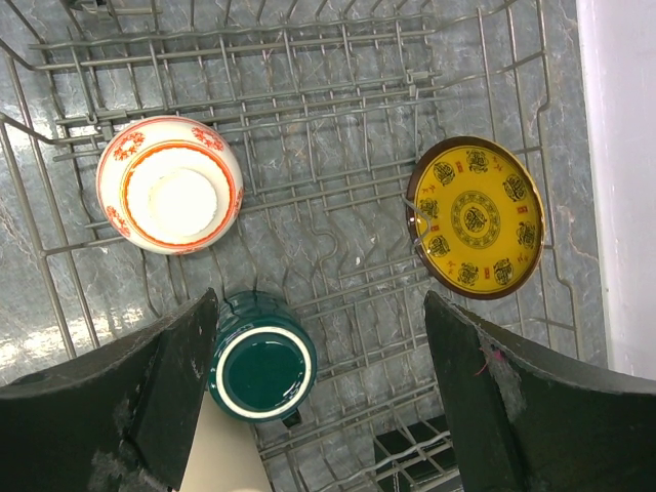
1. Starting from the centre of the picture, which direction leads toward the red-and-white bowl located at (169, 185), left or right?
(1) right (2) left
(2) left
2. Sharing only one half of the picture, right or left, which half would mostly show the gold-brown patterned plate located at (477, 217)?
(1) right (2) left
(1) right
